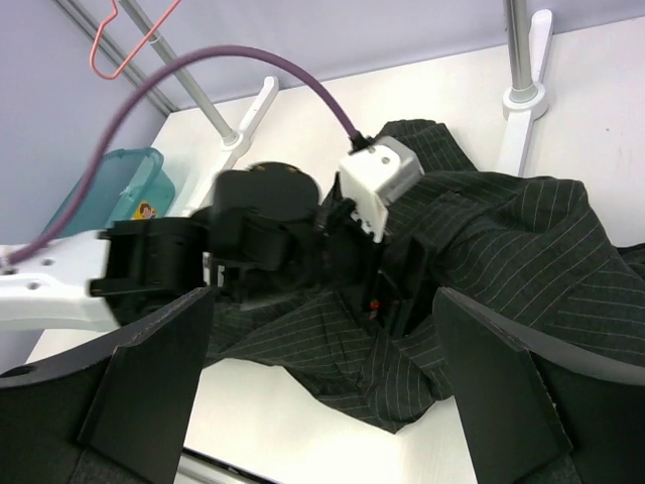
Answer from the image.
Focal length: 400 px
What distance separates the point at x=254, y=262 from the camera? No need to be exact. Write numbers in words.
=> Twenty-eight centimetres
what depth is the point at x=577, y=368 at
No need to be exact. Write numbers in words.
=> Seven centimetres
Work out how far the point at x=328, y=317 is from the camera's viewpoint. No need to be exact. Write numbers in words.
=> Forty-six centimetres
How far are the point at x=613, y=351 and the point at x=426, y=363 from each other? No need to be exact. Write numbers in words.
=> Fifteen centimetres
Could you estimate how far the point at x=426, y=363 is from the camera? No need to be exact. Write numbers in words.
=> Thirty-eight centimetres
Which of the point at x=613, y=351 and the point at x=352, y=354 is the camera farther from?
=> The point at x=352, y=354
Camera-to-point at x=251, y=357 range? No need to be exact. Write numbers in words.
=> Forty-nine centimetres
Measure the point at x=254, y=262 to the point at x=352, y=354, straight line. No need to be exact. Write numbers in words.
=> Twenty-two centimetres
